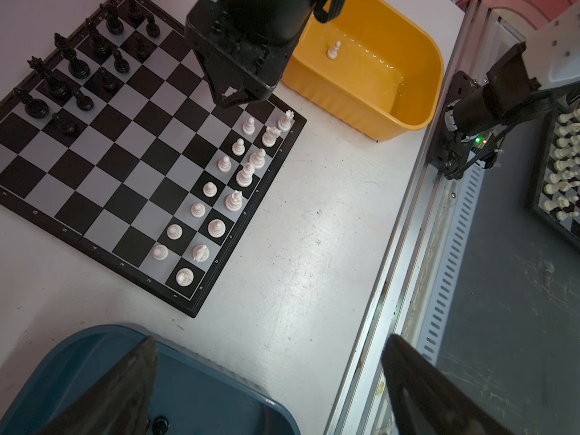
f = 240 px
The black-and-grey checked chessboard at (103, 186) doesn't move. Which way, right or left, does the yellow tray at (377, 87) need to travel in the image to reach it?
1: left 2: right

1

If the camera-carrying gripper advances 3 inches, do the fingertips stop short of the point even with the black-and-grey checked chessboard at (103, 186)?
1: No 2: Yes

2

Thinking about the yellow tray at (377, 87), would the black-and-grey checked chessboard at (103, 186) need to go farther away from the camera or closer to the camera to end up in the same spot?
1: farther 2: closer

1

